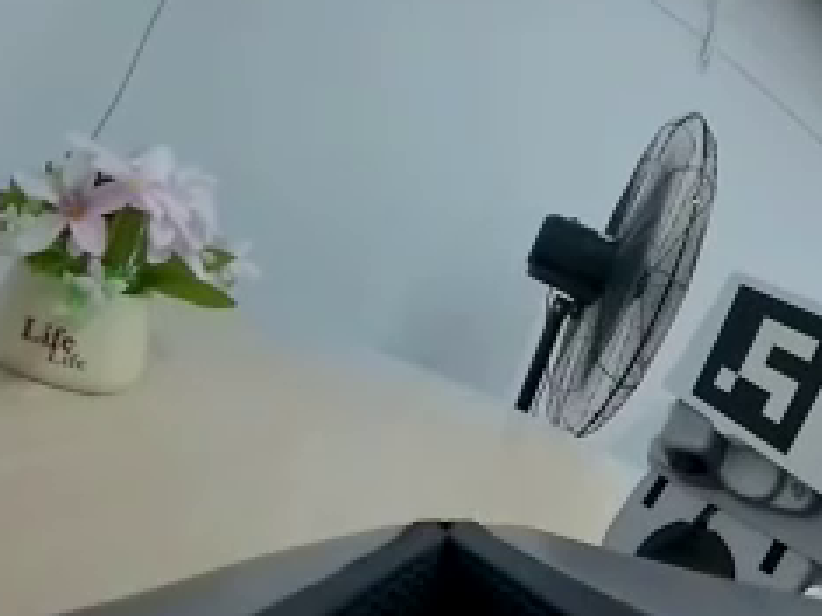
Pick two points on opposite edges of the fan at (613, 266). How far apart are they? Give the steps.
Real size ≈ 34.5 cm
Opposite edges: (535, 240), (684, 290)
Size in pixels = √((684 - 535)² + (290 - 240)²) = 157 px
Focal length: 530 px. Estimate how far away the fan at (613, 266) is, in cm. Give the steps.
Depth = focal length · real size / size in pixels = 530 · 34.5 / 157 = 116.5 cm
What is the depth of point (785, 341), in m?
0.179
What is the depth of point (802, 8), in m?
2.142
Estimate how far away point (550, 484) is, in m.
0.553
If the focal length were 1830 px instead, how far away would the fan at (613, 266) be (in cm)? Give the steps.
Depth = focal length · real size / size in pixels = 1830 · 34.5 / 157 = 402.1 cm
